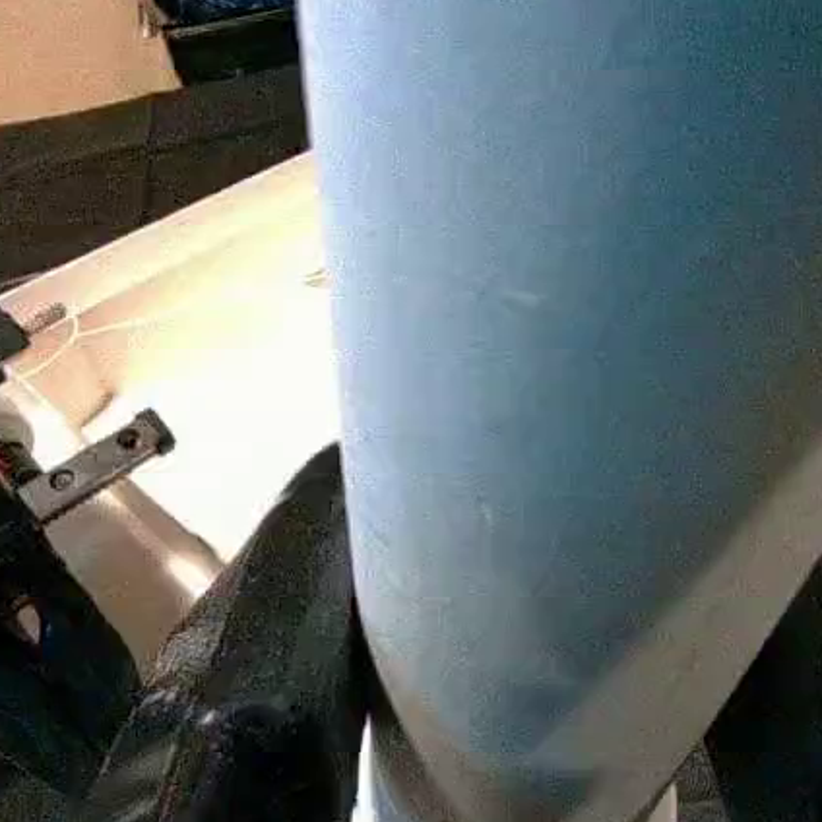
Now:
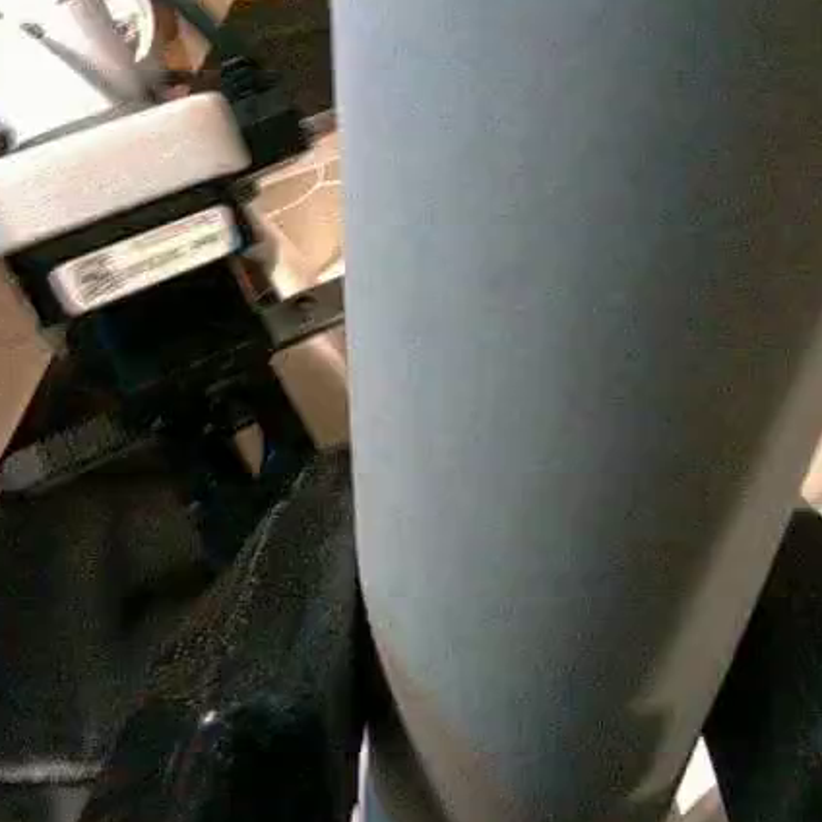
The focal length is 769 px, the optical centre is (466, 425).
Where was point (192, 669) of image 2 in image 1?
on the gripper
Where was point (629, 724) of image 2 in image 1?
on the gripper
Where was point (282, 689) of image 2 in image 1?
on the gripper
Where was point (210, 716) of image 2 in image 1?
on the gripper
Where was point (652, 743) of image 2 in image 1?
on the gripper
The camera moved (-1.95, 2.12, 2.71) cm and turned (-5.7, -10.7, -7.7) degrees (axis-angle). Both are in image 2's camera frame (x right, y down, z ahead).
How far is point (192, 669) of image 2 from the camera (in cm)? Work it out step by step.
In image 1: it moves with the camera, so can't triangulate
Depth ≈ 6.4 cm
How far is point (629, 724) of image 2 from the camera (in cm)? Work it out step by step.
In image 1: it moves with the camera, so can't triangulate
Depth ≈ 7.0 cm
